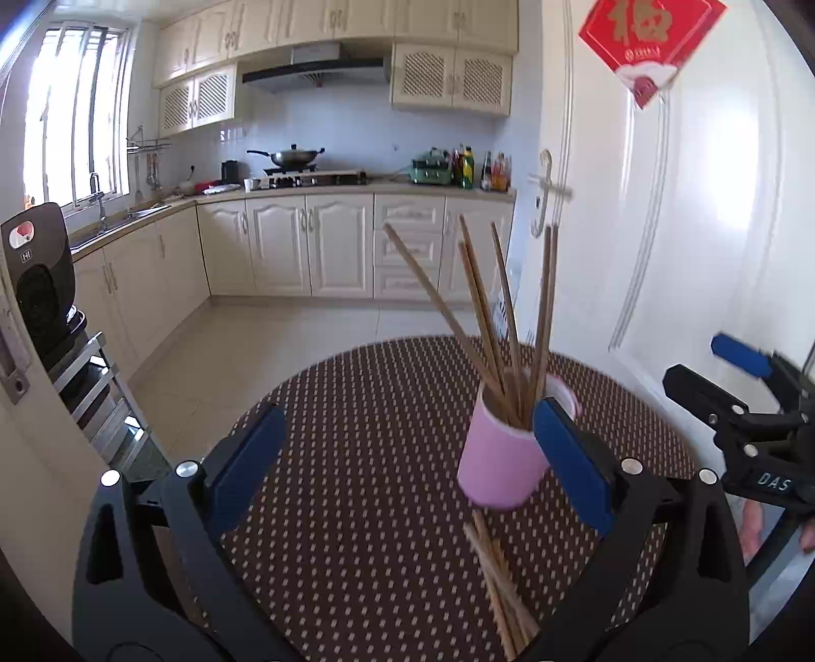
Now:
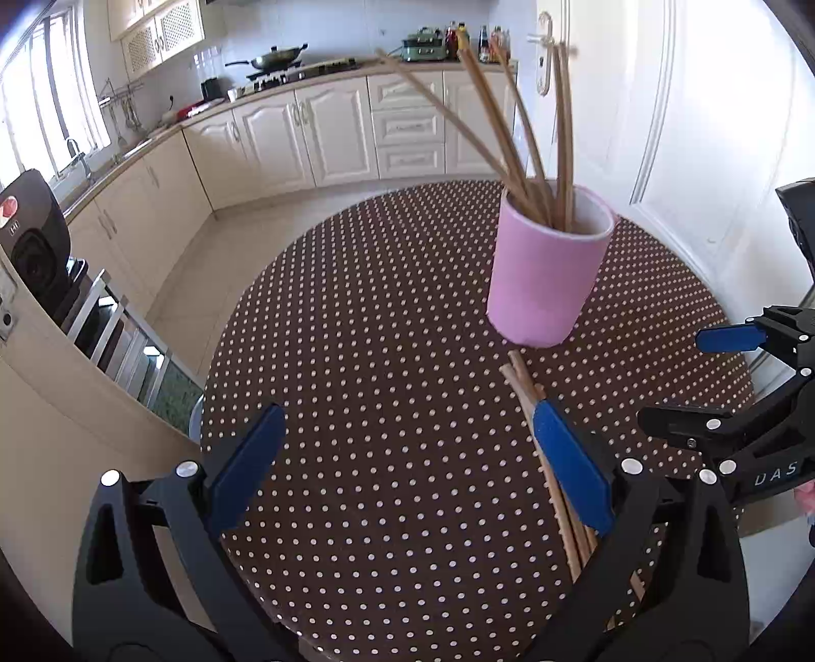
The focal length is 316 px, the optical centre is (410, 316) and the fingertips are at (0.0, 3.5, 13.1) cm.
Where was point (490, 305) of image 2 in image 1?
[459, 473]
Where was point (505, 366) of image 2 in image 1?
[467, 526]
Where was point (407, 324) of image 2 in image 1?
[385, 476]
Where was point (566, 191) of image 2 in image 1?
[538, 381]
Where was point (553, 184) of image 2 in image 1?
[528, 372]
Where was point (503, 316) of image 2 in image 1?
[470, 483]
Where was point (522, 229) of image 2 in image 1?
[492, 425]
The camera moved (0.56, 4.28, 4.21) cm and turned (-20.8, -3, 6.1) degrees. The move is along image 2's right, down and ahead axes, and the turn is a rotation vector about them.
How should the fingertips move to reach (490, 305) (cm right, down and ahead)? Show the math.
In image 1: (459, 473)
Lens distortion: too large to triangulate
Depth by eye ≈ 24.5 cm
Right of the camera = (x - centre x) * depth / focal length = (490 - 410) * 24.5 / 316 = 6.2 cm
Down from the camera = (y - centre y) * depth / focal length = (305 - 316) * 24.5 / 316 = -0.9 cm
From the fingertips = (right, down, depth) - fingertips = (6.2, -0.9, 24.5) - (0.0, 3.5, 13.1) = (6.2, -4.4, 11.4) cm
Would closing now pinch that exact spot? no
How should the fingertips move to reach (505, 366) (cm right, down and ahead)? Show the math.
In image 1: (467, 526)
Lens distortion: too large to triangulate
Depth by eye ≈ 20.8 cm
Right of the camera ≈ 6.5 cm
Down from the camera ≈ 3.5 cm
From the fingertips = (right, down, depth) - fingertips = (6.5, 3.5, 20.8) - (0.0, 3.5, 13.1) = (6.5, 0.0, 7.7) cm
Would closing now pinch that exact spot? no
